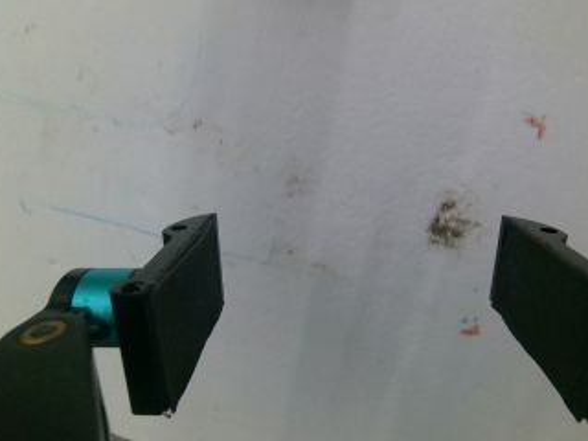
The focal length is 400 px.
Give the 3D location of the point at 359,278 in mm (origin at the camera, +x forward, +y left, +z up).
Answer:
(192, -32, -28)

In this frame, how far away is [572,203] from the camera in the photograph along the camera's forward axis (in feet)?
0.54

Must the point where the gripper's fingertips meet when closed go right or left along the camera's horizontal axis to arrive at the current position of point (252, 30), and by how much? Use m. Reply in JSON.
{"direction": "left", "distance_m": 0.035}

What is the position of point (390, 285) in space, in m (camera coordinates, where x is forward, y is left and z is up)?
(0.190, -0.047, -0.031)

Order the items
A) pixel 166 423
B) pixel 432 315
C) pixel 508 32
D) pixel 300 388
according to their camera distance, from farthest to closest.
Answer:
pixel 166 423 > pixel 300 388 > pixel 432 315 > pixel 508 32

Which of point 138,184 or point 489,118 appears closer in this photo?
point 489,118

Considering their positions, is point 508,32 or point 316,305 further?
point 316,305

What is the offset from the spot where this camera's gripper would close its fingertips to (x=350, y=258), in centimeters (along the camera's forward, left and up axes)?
(7.9, -1.1, -1.1)

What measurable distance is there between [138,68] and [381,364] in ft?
0.62

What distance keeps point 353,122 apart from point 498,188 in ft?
0.23

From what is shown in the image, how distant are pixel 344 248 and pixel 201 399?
0.12 meters

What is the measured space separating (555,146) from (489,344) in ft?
0.31

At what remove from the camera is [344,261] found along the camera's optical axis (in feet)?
0.63

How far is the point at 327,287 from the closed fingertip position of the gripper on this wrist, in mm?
88

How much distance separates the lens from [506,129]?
0.538 feet

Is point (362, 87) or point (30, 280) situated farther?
point (30, 280)

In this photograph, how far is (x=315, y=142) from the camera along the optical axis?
18.4 cm

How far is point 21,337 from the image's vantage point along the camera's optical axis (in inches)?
2.64

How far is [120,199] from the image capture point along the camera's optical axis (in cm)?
21.2

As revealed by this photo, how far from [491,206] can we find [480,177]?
0.01 m

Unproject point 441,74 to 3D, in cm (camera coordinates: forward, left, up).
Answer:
(16.5, -6.3, 6.2)

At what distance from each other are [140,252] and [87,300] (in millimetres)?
143

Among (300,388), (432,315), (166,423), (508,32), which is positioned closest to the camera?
(508,32)

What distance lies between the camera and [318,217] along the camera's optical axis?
0.625 ft

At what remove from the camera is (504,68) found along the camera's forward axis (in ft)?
0.52

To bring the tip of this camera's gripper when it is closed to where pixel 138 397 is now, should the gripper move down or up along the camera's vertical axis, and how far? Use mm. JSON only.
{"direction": "down", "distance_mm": 24}

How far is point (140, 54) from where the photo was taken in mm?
193
